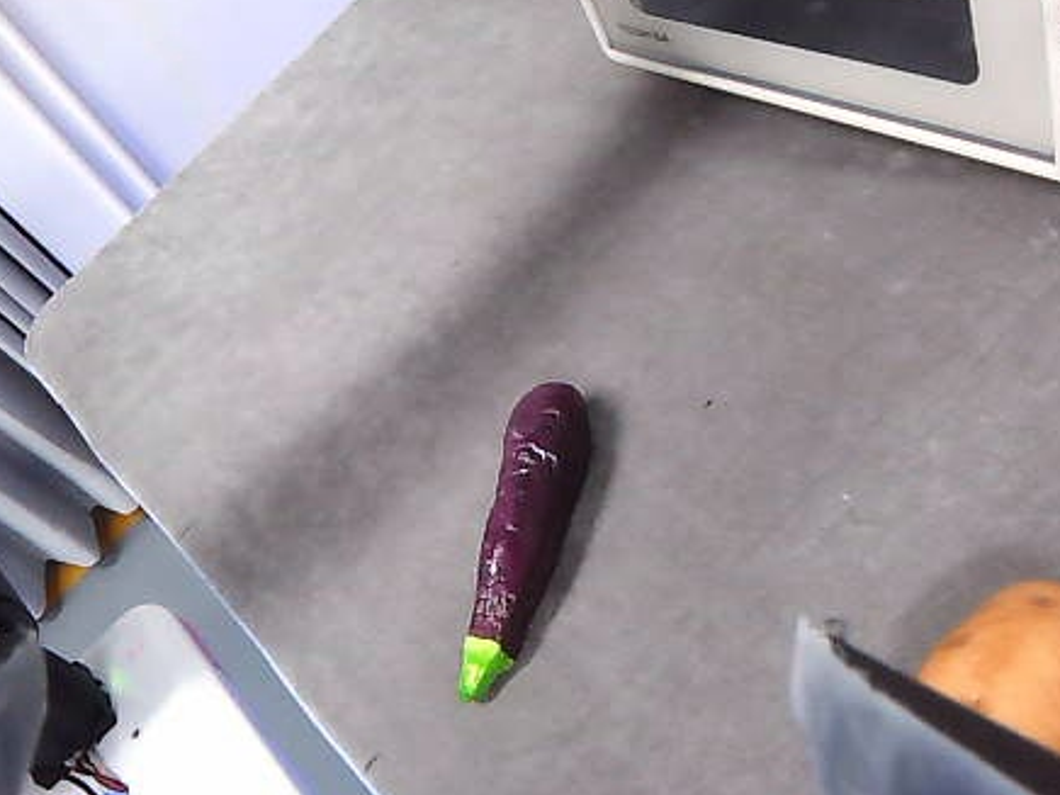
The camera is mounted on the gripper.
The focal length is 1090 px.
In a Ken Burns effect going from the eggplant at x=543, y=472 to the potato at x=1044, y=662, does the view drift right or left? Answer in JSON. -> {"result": "right"}
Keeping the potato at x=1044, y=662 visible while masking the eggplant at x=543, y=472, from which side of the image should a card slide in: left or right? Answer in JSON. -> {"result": "left"}
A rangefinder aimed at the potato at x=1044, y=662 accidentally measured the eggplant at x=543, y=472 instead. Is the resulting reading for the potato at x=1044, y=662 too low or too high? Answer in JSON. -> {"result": "too high"}
